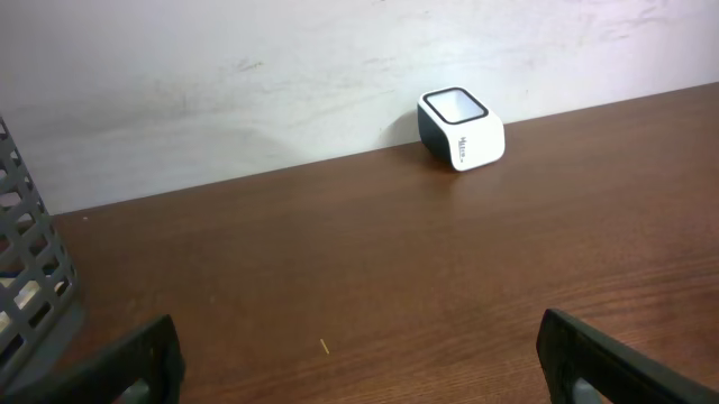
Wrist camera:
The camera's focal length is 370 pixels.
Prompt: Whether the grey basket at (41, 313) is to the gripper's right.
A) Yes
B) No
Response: B

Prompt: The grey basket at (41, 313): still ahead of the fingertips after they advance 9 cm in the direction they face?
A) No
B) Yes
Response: B

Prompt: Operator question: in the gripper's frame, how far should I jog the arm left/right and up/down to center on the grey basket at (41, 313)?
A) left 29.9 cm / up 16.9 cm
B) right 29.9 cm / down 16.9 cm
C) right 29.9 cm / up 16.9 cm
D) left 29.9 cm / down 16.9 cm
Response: D

